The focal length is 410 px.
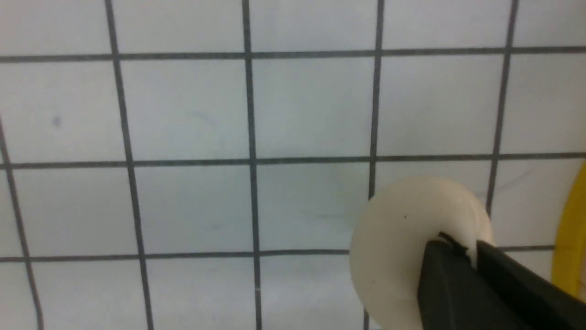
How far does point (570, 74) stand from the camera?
160mm

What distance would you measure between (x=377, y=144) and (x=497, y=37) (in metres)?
0.059

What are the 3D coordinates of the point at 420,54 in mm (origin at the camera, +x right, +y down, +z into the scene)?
(48, -44, 157)

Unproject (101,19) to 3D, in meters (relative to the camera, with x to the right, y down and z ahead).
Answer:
(-0.070, -0.055, 0.151)

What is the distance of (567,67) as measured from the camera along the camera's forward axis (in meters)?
0.160

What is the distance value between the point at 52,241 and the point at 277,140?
0.103 meters

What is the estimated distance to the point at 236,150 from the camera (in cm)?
16.5

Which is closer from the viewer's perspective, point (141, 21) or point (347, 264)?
point (141, 21)

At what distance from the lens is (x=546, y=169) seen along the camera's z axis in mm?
171

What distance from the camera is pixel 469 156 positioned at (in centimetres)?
16.8

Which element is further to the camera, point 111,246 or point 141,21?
point 111,246

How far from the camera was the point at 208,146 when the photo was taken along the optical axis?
0.165m

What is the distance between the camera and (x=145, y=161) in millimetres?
166

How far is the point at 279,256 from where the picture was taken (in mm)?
178

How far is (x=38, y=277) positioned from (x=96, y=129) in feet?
0.235

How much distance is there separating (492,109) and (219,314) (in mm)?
143

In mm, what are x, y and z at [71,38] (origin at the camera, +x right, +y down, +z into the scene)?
(-82, -48, 153)

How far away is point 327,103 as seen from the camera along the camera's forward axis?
6.35 inches

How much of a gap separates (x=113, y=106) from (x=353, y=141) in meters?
0.094

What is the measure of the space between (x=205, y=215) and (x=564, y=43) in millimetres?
155
